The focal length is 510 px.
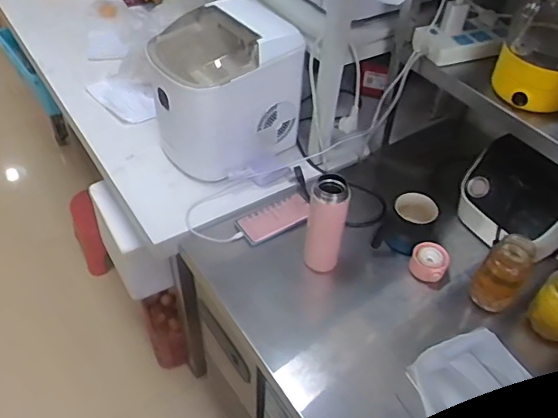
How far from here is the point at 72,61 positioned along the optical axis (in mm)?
1480

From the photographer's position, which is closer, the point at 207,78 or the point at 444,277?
the point at 444,277

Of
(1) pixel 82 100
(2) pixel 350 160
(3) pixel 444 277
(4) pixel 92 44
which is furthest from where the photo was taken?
(4) pixel 92 44

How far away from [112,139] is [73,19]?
71.9 cm

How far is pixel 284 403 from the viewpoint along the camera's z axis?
31.91 inches

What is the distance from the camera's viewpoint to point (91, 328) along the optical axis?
170.3cm

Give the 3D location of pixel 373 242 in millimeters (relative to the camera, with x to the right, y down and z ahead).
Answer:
(185, 65, 993)

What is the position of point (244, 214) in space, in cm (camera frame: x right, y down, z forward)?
(-7.1, 1.2, 105.0)

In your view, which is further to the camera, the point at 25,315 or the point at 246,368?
the point at 25,315

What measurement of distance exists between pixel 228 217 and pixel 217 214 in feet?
0.082

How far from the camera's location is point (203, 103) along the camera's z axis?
97.8 cm

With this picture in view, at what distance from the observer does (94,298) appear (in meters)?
1.737

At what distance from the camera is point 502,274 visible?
0.836 m

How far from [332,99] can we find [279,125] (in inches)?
5.05

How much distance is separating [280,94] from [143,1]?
0.867m

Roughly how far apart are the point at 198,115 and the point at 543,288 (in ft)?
2.248

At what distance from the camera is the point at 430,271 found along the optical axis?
3.005ft

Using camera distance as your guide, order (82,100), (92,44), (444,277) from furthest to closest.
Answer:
1. (92,44)
2. (82,100)
3. (444,277)

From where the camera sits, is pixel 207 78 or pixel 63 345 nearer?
pixel 207 78

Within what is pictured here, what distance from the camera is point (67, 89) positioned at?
1355 mm

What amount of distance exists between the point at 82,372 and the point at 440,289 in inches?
49.15

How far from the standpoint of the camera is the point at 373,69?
1.295 m

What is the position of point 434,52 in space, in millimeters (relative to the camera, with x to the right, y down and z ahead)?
(282, -282, 919)
